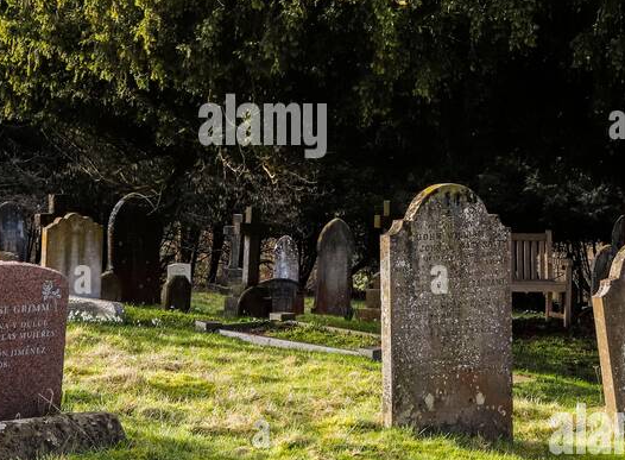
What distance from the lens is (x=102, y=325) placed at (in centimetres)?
1390

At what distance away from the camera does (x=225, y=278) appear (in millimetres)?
23037

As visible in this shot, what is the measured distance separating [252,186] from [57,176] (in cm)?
406

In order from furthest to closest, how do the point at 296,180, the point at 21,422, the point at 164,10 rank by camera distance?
the point at 296,180
the point at 164,10
the point at 21,422

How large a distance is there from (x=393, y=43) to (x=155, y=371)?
3.87 m

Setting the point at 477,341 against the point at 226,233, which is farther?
the point at 226,233

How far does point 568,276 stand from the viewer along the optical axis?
20.1 meters

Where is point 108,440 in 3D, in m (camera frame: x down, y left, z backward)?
(1.40, 1.36, -8.15)

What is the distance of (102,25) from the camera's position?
1328cm

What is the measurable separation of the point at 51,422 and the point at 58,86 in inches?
314

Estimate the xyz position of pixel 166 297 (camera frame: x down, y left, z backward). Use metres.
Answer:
(0.97, 2.10, -17.61)

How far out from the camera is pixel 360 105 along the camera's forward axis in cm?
1312

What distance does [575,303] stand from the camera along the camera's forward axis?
24.4 metres

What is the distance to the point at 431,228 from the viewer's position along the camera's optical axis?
8.99 metres

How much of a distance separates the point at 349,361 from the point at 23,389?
4.97 metres

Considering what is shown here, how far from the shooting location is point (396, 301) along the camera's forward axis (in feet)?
29.2

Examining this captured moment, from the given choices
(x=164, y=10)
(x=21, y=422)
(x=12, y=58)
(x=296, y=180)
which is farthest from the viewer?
(x=296, y=180)

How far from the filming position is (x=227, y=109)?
14.1 meters

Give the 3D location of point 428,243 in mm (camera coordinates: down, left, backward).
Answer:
(93, -842, -8982)

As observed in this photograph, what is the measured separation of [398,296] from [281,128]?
569cm

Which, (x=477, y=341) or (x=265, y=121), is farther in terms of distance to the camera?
(x=265, y=121)

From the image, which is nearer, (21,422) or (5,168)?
(21,422)

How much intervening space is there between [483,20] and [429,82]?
0.80 m
